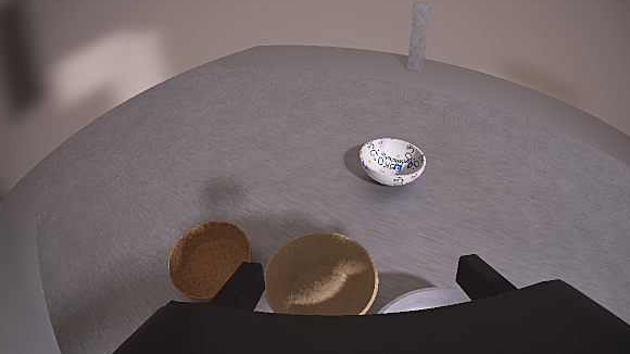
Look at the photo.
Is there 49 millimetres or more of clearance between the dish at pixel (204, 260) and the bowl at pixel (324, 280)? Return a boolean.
false
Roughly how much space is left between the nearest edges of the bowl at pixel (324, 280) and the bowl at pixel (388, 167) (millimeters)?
98
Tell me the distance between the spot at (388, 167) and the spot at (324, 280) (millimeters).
188
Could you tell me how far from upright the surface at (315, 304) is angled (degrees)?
90
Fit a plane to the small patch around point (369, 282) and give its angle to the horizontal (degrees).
64
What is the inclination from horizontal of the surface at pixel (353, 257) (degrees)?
64
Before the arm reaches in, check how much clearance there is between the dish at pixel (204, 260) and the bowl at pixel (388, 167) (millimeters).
156
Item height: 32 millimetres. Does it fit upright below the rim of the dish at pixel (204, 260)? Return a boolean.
false
